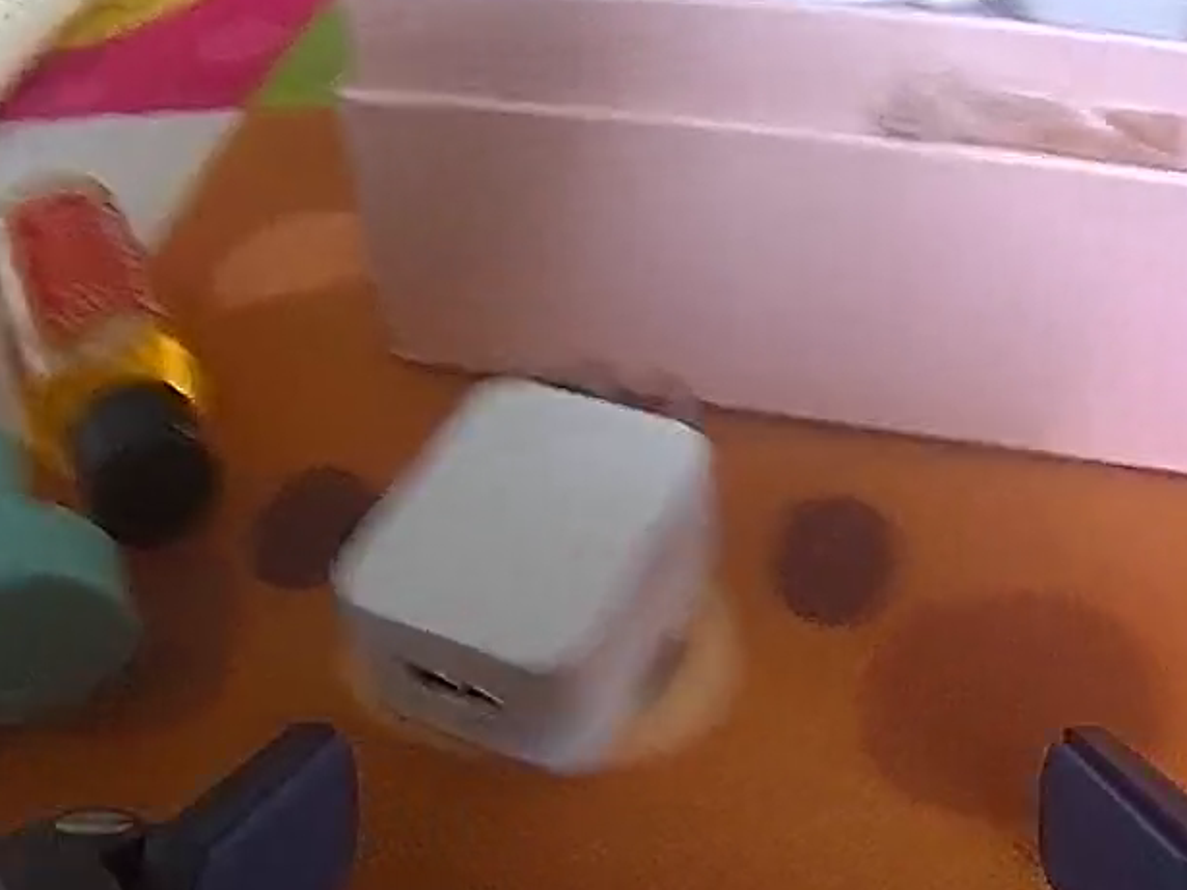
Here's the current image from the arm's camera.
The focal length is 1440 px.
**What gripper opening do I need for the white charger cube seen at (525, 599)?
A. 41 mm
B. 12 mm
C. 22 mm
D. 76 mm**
A

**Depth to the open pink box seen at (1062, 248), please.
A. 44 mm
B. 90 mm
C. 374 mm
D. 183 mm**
D

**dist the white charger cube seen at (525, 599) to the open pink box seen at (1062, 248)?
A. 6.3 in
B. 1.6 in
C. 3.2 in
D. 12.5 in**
C

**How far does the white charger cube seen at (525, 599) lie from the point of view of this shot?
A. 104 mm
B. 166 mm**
B

